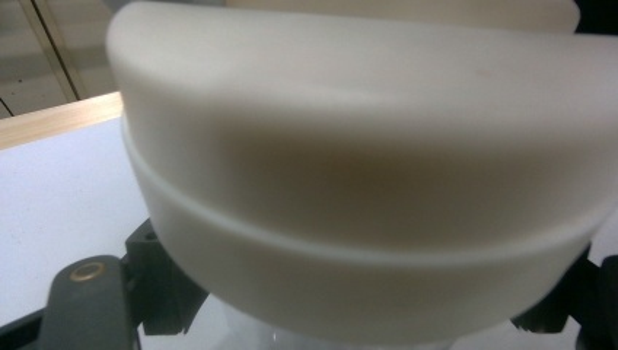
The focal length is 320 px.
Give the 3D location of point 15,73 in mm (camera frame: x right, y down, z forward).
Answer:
(-956, -331, 1024)

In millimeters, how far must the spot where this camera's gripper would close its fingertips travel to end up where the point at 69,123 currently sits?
286

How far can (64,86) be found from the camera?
1136mm

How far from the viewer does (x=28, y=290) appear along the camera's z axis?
0.440 ft

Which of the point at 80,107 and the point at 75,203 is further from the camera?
the point at 80,107

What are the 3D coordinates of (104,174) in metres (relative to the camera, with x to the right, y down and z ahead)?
(-0.127, -0.001, 0.195)

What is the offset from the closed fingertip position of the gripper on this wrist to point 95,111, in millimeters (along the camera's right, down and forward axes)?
(-213, -68, 185)

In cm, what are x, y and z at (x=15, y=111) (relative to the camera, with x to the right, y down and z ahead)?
(-99.8, -21.6, 106.7)

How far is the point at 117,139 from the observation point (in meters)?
0.226

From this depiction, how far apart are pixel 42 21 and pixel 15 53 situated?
13.4 centimetres

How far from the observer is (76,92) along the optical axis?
3.854 ft

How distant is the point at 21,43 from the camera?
3.286ft

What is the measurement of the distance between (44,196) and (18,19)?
1.197m

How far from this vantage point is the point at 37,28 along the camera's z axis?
1013 millimetres

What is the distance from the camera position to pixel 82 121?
284mm

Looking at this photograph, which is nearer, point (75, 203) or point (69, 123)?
point (75, 203)

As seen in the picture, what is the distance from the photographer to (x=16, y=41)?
39.11 inches

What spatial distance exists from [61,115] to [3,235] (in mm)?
177

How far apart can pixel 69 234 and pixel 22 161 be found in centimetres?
8.5

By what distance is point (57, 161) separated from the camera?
0.666 feet

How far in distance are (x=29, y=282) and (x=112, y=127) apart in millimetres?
133

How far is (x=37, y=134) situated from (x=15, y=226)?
14.4 cm
